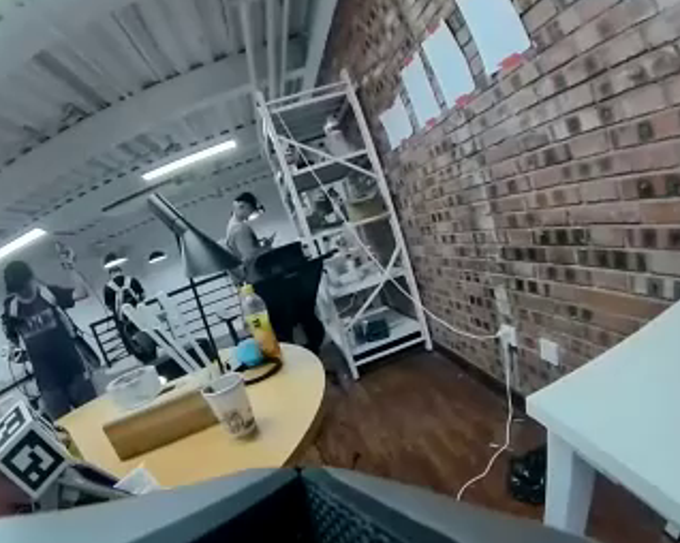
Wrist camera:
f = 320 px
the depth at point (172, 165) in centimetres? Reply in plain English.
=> It's about 404 centimeters away.
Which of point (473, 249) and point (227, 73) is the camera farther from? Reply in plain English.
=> Looks like point (227, 73).
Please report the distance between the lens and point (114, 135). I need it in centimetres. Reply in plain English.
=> Roughly 292 centimeters.
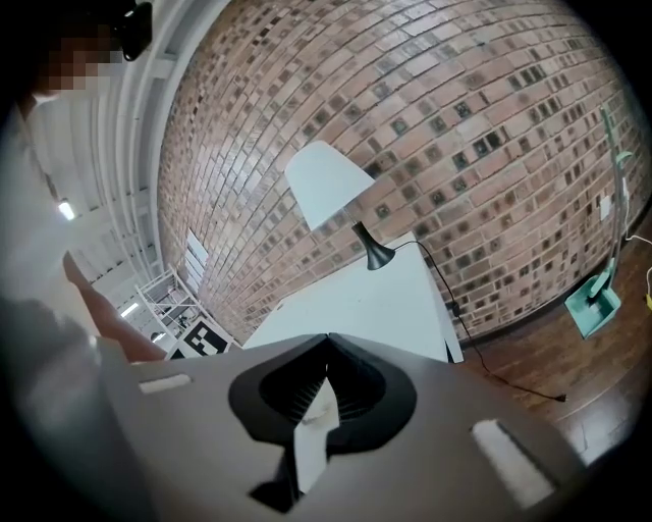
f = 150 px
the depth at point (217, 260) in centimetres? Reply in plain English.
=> It's about 105 centimeters away.
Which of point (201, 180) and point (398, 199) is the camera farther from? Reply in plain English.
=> Looks like point (201, 180).
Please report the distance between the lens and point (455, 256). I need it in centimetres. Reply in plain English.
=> Roughly 44 centimeters.
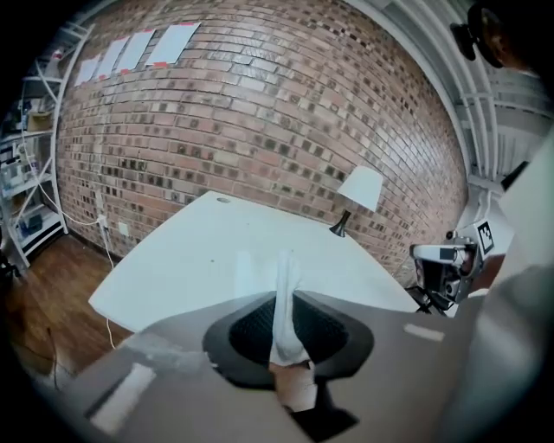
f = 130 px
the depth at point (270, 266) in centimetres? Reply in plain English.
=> It's about 28 centimeters away.
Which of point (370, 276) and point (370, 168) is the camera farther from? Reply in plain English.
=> Looks like point (370, 168).
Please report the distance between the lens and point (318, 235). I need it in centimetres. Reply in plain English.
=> Roughly 55 centimeters.
